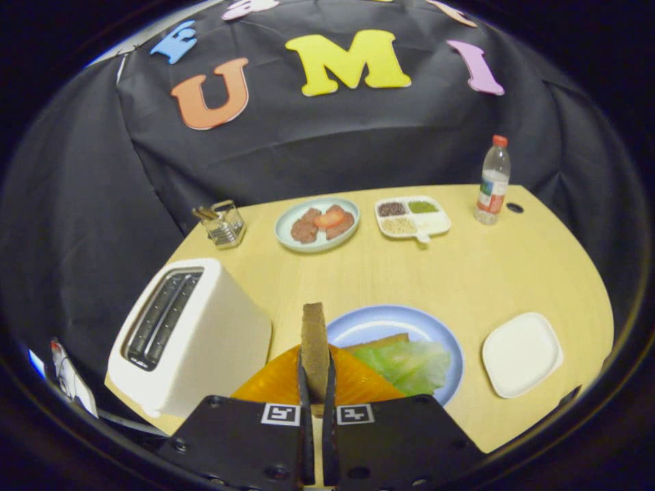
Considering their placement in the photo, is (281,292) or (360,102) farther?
(360,102)

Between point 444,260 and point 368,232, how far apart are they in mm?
180

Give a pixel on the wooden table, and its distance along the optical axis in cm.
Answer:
[495, 273], 31.3 cm

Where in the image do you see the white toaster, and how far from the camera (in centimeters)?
(187, 337), 13.6 centimeters

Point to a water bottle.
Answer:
(492, 181)

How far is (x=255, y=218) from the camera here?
0.629 meters

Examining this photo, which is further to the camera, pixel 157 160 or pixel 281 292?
pixel 157 160

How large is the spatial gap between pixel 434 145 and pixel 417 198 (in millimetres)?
303

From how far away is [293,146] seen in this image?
0.664 meters

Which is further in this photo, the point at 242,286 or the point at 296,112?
the point at 296,112

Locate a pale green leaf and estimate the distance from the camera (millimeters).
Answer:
(409, 365), 208 millimeters

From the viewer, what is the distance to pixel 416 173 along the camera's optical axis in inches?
27.61

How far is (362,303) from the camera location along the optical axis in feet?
1.087

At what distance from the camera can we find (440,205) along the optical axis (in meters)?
0.517

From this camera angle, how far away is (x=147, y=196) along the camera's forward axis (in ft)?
2.169

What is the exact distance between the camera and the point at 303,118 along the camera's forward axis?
1.966 feet

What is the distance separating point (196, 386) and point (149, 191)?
93.1 cm

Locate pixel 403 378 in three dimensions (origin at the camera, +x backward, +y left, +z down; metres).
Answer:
(-0.194, -0.087, 0.171)

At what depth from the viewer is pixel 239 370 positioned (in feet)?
0.631

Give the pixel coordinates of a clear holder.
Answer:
[222, 222]

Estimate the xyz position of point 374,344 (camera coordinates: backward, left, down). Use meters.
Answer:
(-0.251, -0.061, 0.144)

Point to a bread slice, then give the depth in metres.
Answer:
(384, 341), 0.252 metres

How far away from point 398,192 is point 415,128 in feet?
0.922
